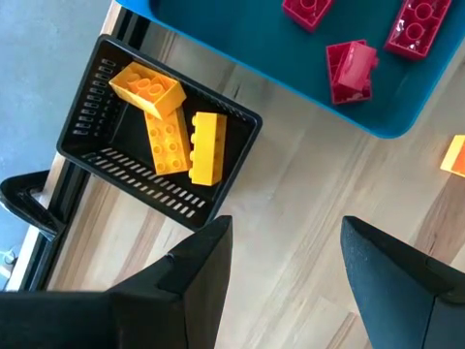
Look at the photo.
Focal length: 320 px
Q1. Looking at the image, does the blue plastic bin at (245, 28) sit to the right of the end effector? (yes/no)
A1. no

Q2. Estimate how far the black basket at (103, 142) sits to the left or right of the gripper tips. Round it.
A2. About 17 cm left.

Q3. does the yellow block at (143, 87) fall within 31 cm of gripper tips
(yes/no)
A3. yes

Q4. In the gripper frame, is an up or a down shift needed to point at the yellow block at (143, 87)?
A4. The gripper should go up.

